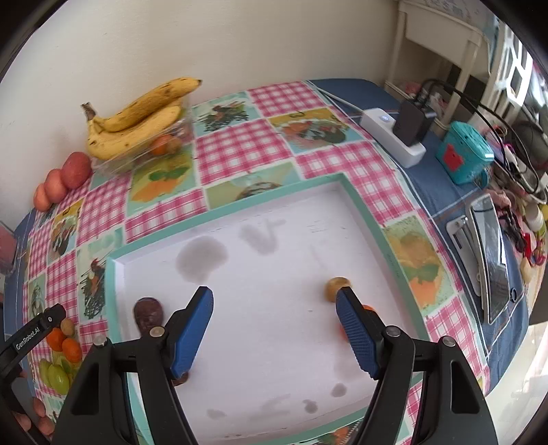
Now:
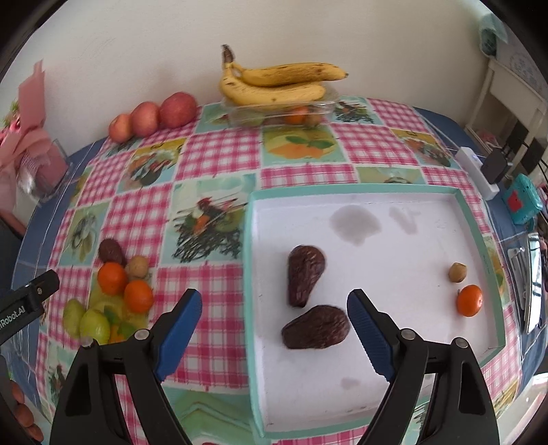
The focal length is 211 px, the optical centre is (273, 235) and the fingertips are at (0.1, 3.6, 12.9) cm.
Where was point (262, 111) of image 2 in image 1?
[128, 156]
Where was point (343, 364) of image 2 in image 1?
[203, 397]
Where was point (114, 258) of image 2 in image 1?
[53, 323]
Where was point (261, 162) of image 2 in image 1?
[125, 213]
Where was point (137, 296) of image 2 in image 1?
[70, 351]
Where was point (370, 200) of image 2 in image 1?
[218, 226]
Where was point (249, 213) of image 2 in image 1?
[108, 275]
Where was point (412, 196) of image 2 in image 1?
[272, 204]
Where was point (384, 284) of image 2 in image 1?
[231, 323]
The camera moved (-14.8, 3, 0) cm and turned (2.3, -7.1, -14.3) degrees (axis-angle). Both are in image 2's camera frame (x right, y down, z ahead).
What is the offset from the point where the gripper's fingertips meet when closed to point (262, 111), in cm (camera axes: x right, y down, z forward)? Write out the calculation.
Same point in image 1: (128, 156)
Lens distortion: too large to triangulate
Depth: about 27.5 cm
Right of the camera: about -1.6 cm
Down from the camera: about -18.4 cm
Offset = (right, down, depth) - fingertips = (-1.6, -18.4, 27.5) - (0.1, 3.6, 12.9) = (-1.7, -22.0, 14.6) cm
Between the fingers? no
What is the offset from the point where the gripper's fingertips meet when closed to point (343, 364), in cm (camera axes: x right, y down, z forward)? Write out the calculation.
Same point in image 1: (203, 397)
Lens distortion: too large to triangulate
Depth: about 15.4 cm
Right of the camera: about 6.2 cm
Down from the camera: about 11.5 cm
Offset = (right, down, depth) - fingertips = (6.2, 11.5, 15.4) - (0.1, 3.6, 12.9) = (6.1, 7.9, 2.5) cm
Between the fingers? no
